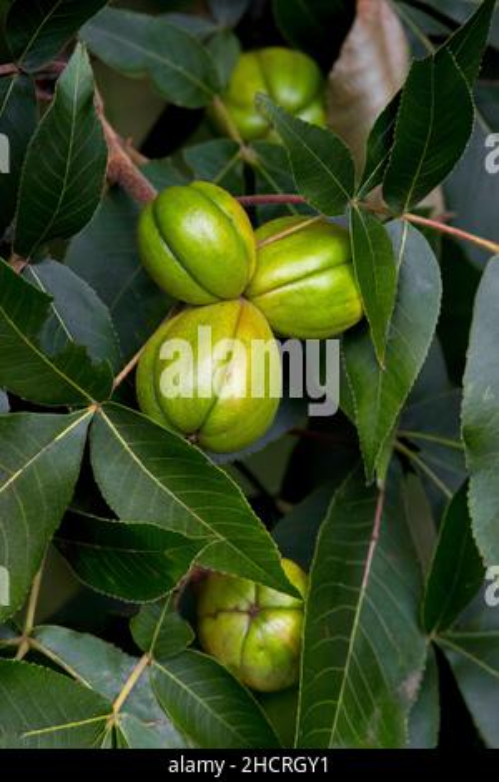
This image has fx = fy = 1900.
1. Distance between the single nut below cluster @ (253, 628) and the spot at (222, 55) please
207mm.
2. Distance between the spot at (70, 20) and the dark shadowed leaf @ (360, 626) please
188mm.
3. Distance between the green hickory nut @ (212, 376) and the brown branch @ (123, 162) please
97mm.
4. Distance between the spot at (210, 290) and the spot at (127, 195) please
85mm.
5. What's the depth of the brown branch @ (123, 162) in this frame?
555mm.
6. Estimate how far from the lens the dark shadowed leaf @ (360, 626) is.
545mm.
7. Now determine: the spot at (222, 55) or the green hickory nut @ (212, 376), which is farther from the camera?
The spot at (222, 55).
